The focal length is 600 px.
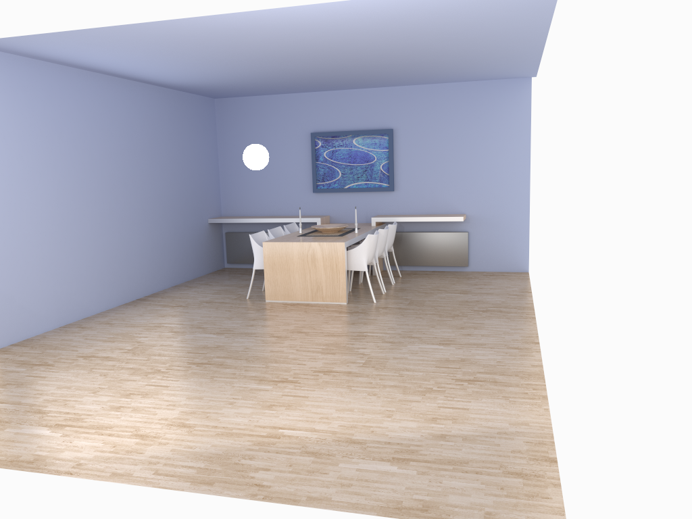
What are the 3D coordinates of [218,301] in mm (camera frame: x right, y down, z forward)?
(-1539, 510, 7239)

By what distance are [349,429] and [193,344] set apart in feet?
7.77

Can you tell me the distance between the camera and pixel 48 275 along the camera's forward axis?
240 inches

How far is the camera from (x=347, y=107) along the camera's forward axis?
8899 millimetres

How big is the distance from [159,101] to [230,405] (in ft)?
17.4

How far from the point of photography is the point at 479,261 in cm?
872

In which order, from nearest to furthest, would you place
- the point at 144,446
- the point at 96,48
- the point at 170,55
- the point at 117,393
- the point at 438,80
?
1. the point at 144,446
2. the point at 117,393
3. the point at 96,48
4. the point at 170,55
5. the point at 438,80

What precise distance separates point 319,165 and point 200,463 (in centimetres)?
639

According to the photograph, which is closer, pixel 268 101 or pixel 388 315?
pixel 388 315

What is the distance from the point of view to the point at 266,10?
4.37 metres

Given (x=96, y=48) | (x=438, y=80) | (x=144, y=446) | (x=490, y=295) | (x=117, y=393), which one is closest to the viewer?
(x=144, y=446)

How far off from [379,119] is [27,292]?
5.23 metres

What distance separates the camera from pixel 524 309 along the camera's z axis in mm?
6369

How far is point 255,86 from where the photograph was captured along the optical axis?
8261mm

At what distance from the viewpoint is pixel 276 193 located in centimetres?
940

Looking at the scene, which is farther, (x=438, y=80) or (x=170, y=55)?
(x=438, y=80)

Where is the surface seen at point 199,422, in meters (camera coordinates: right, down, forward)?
(-0.91, 1.02, 3.74)

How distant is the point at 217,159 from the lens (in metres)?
9.55

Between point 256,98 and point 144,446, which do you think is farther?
point 256,98

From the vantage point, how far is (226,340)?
5.56 m

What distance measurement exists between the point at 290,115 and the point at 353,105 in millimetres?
1001

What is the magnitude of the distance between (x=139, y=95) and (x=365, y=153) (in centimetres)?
321

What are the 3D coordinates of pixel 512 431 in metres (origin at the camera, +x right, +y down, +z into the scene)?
(0.97, 1.00, 3.48)
